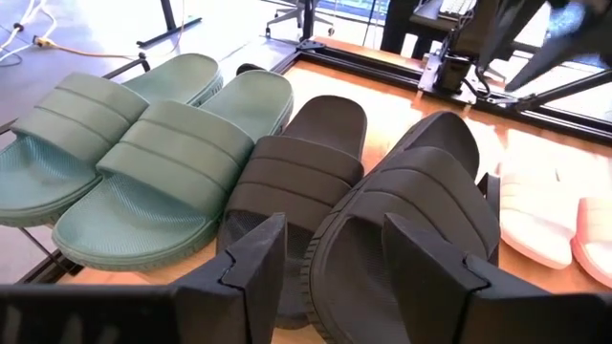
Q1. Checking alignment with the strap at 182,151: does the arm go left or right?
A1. left

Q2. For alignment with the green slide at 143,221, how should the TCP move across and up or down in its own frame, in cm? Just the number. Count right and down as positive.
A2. [-11.9, 4.3]

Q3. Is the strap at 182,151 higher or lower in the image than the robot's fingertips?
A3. higher

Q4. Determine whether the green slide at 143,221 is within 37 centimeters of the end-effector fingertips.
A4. yes

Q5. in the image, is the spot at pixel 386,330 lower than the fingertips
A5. yes

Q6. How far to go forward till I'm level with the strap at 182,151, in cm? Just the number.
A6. 10.6

